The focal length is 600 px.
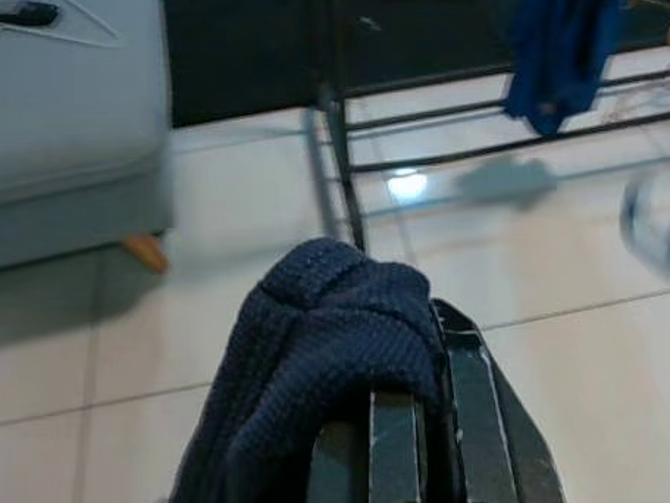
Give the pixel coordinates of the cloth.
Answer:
(313, 384)

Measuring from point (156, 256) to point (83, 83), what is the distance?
308 millimetres

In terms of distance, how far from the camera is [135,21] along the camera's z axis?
3.234 feet

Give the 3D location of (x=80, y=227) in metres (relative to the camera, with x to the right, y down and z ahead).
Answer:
(-0.381, -0.036, 0.926)

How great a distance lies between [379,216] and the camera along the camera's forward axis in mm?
1141

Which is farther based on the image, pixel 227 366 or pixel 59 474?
pixel 59 474

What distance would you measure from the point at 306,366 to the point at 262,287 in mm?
29

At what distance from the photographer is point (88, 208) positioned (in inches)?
35.68

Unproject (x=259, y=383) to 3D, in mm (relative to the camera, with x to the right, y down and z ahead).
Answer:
(-12, 21, 95)

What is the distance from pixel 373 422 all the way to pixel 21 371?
3.549 ft

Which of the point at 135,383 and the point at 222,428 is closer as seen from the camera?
the point at 222,428

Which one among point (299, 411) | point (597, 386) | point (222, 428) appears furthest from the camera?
point (597, 386)

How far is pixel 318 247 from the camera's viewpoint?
0.359ft

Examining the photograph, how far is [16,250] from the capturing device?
3.053 feet

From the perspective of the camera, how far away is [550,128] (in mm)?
1005

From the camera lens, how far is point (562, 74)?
0.889 meters

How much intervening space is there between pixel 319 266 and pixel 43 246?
944 mm

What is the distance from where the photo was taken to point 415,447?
0.227 ft
